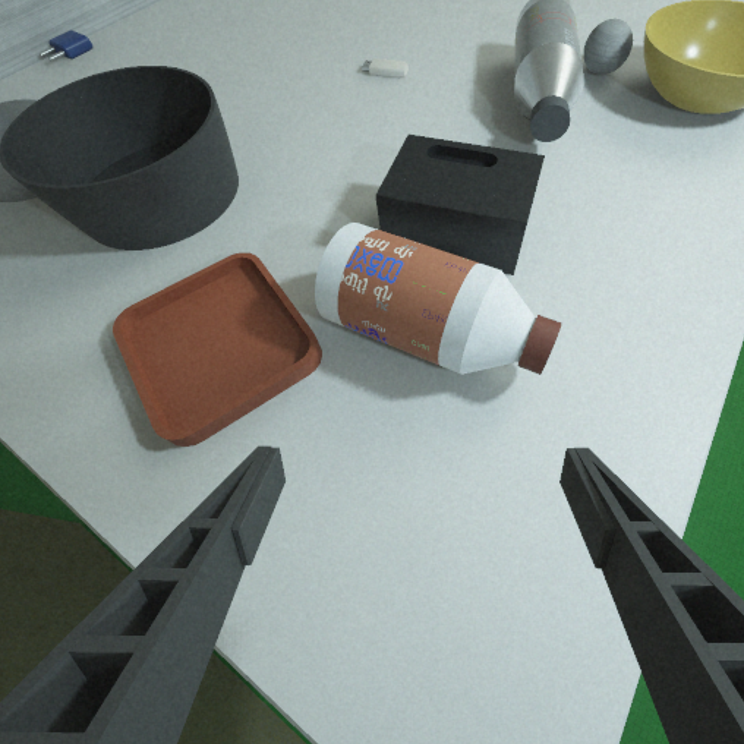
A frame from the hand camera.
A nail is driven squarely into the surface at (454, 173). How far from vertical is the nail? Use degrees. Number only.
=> 0
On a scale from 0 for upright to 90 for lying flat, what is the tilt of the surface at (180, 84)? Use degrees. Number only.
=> 6
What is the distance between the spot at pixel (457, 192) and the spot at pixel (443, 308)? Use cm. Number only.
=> 9.8
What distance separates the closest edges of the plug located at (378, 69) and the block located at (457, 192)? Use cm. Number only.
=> 17.0
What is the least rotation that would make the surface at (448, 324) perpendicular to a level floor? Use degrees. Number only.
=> 45
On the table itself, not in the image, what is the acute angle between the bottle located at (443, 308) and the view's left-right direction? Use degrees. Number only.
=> 29
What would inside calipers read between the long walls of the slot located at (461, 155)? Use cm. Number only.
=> 1.5
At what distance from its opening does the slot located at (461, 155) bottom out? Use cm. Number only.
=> 0.7
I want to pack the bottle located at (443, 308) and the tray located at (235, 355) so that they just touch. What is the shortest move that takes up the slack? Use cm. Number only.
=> 1.1
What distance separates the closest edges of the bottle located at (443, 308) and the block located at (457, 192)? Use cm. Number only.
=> 2.3
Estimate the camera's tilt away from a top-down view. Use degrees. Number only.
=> 28
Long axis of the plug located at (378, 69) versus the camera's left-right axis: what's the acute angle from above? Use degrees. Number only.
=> 18
